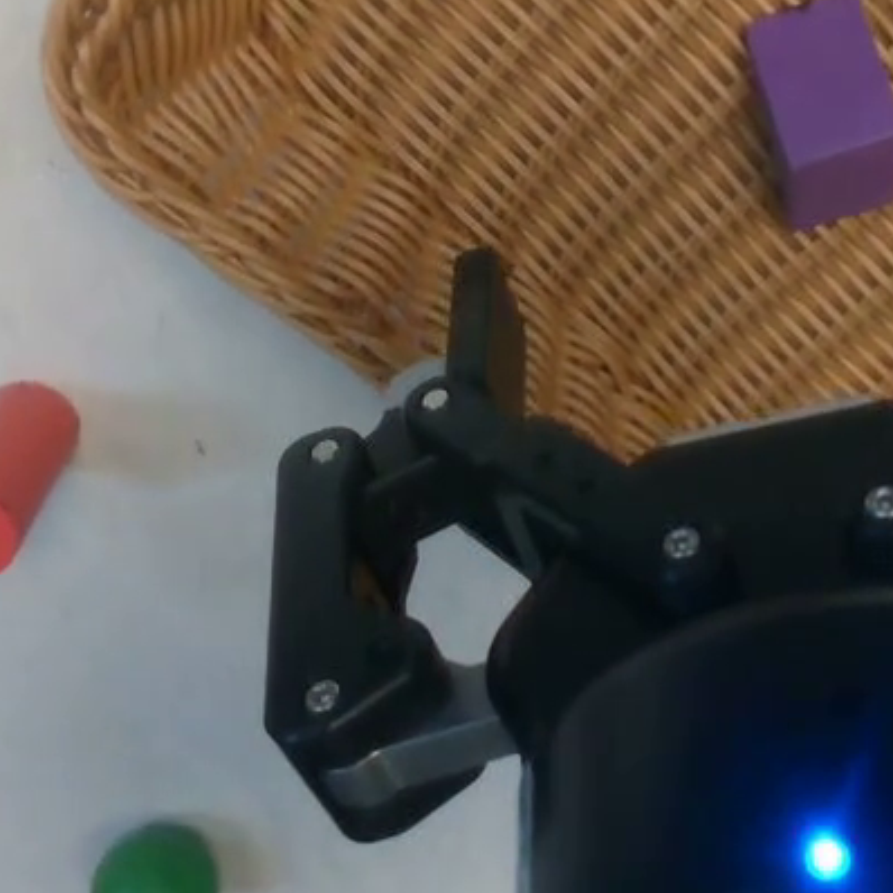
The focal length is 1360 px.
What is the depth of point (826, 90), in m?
0.34
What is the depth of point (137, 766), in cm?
48.4
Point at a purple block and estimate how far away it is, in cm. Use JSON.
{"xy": [829, 97], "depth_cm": 33.4}
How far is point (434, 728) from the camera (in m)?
0.15
